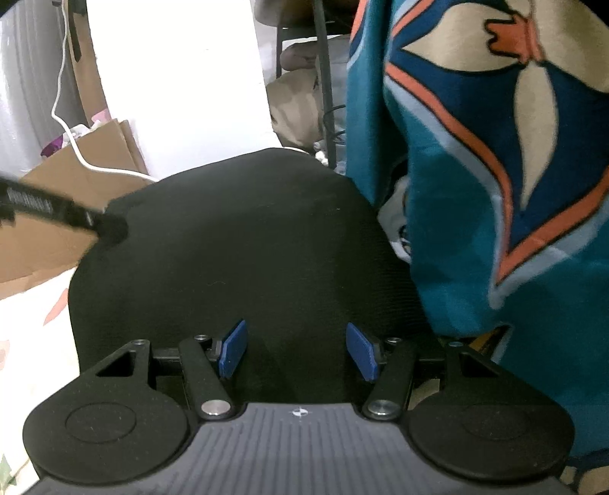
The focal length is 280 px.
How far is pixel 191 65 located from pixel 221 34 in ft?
0.20

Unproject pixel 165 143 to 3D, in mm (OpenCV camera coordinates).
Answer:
(-201, -166, 355)

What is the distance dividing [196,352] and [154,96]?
384mm

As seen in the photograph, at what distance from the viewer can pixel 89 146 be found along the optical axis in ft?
1.02

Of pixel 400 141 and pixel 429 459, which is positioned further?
pixel 400 141

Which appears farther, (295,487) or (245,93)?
(245,93)

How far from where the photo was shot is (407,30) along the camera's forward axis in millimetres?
94

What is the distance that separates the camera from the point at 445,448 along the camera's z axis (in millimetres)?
40

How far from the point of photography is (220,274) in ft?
0.62

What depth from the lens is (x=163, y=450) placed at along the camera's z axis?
1.55 inches

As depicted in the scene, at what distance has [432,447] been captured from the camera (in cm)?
4.1

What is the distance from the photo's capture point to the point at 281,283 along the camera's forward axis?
181 mm

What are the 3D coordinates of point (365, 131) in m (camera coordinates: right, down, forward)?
(0.051, -0.102, 0.209)

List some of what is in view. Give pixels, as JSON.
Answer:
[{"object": "black garment", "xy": [243, 243]}]

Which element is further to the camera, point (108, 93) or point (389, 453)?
point (108, 93)

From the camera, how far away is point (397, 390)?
2.49 inches

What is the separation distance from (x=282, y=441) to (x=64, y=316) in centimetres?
45.8

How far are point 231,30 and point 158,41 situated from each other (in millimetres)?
103
